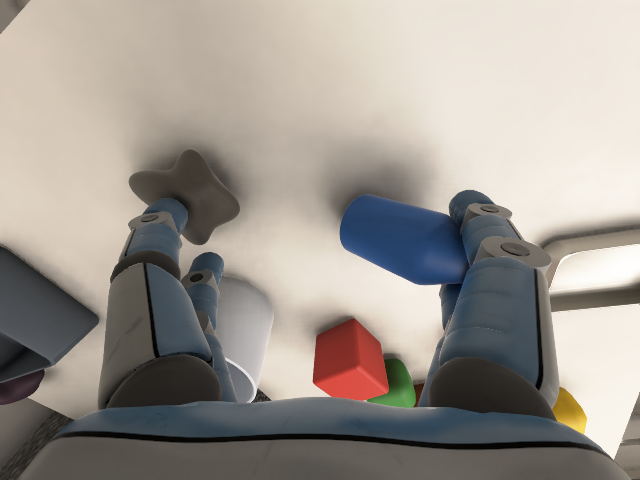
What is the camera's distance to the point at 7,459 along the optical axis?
413 mm

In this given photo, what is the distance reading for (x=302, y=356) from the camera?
26.2cm

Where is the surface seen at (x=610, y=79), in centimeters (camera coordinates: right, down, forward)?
(15.1, -8.3, 11.9)

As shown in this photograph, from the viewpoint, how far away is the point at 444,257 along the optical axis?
0.341ft

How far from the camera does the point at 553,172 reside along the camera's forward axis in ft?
0.472

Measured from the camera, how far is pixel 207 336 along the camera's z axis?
0.093 m

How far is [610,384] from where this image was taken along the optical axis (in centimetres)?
25.4

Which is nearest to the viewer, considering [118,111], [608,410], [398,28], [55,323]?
[398,28]

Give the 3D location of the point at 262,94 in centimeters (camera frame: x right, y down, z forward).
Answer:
(-3.3, -8.4, 13.2)

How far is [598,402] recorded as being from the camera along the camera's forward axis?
0.900 feet

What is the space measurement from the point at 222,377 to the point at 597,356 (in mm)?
356

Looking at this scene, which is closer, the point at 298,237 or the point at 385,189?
the point at 385,189

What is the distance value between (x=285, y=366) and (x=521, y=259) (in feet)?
0.897

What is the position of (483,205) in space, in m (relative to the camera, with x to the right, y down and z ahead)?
(0.073, -0.015, 0.102)

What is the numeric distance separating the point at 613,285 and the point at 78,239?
0.441 metres

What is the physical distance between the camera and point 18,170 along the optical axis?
6.50 inches

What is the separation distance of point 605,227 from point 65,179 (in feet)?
1.269

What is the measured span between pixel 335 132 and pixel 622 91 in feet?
0.499

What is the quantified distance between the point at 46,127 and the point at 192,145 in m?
0.095

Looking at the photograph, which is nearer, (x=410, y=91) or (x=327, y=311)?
(x=410, y=91)

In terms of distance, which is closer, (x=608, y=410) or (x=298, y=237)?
(x=298, y=237)

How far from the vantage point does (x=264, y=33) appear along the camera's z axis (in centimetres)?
11.8

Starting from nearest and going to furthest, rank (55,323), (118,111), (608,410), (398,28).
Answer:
(398,28), (118,111), (55,323), (608,410)
